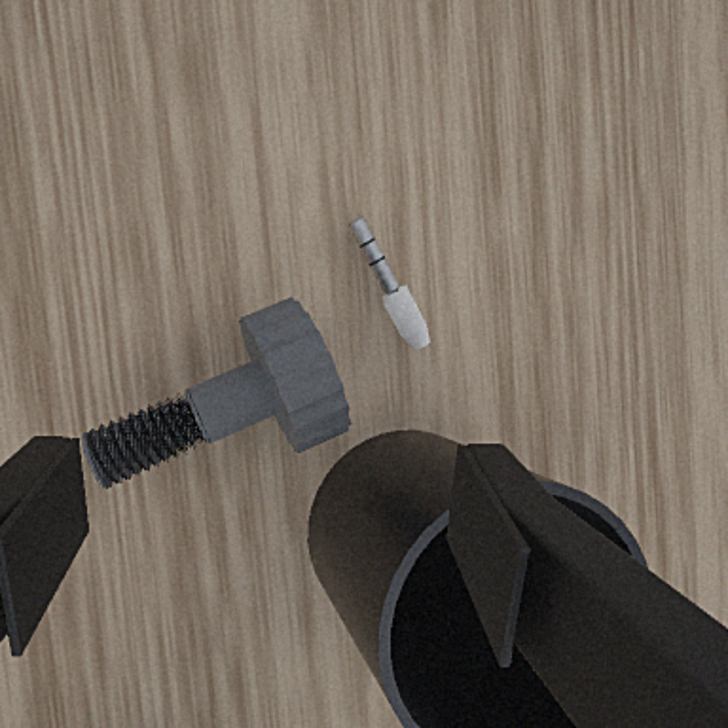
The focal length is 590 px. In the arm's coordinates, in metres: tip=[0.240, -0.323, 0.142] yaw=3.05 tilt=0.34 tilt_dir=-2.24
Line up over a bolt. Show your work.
Bolt: pixel (236, 400)
Going straight down, the gripper lands at: (230, 425)
Offset right in the picture ~ -0.002 m
Offset up in the picture ~ 0.013 m
Picture right, in the arm's axes = (cos(yaw), sin(yaw)) = (cos(3.05), sin(3.05)) = (-0.996, 0.091)
Picture up, in the arm's axes = (-sin(yaw), cos(yaw)) = (-0.091, -0.996)
Move = offset right * picture right + offset up * picture up = -0.002 * (-0.996, 0.091) + 0.013 * (-0.091, -0.996) = (0.001, -0.013) m
Target = tip + move = (0.240, -0.323) + (0.001, -0.013) = (0.241, -0.336) m
Distance to move = sqrt(0.001**2 + (-0.013)**2) = 0.013 m
Already lined up (within 0.02 m)? 0.013 < 0.02, so yes
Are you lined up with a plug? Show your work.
Plug: pixel (391, 289)
Going straight down, the gripper lands at: (230, 425)
Offset right in the picture ~ 0.058 m
Offset up in the picture ~ 0.050 m
Picture right, in the arm's axes = (cos(yaw), sin(yaw)) = (cos(3.05), sin(3.05)) = (-0.996, 0.091)
Picture up, in the arm's axes = (-sin(yaw), cos(yaw)) = (-0.091, -0.996)
Move = offset right * picture right + offset up * picture up = 0.058 * (-0.996, 0.091) + 0.050 * (-0.091, -0.996) = (-0.062, -0.045) m
Target = tip + move = (0.240, -0.323) + (-0.062, -0.045) = (0.178, -0.368) m
Distance to move = sqrt((-0.062)**2 + (-0.045)**2) = 0.077 m
Lined up (within 0.02 m)? 0.077 >= 0.02, so no
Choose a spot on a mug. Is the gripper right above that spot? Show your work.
Mug: pixel (435, 607)
Going straight down, the gripper lands at: (230, 425)
Offset right in the picture ~ 0.080 m
Offset up in the picture ~ -0.072 m
Picture right, in the arm's axes = (cos(yaw), sin(yaw)) = (cos(3.05), sin(3.05)) = (-0.996, 0.091)
Picture up, in the arm's axes = (-sin(yaw), cos(yaw)) = (-0.091, -0.996)
Move = offset right * picture right + offset up * picture up = 0.080 * (-0.996, 0.091) + (-0.072) * (-0.091, -0.996) = (-0.073, 0.079) m
Target = tip + move = (0.240, -0.323) + (-0.073, 0.079) = (0.167, -0.244) m
Distance to move = sqrt((-0.073)**2 + 0.079**2) = 0.108 m
Lined up (within 0.02 m)? 0.108 >= 0.02, so no
